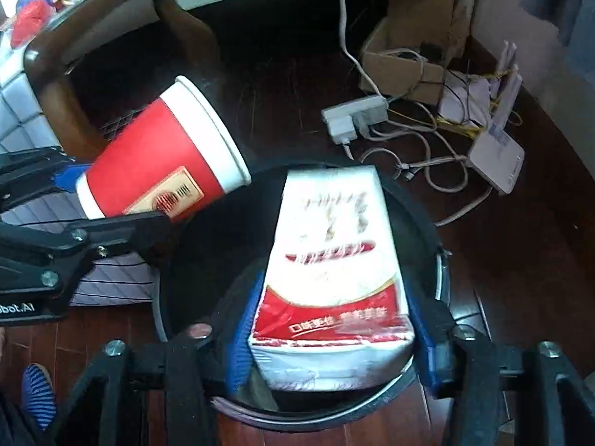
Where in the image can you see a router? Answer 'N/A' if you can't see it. column 498, row 152
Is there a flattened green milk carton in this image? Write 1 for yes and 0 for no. 0
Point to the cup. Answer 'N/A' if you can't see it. column 166, row 162
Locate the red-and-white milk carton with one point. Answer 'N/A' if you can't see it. column 332, row 275
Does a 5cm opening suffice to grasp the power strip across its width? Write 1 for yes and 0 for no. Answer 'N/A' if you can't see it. 0
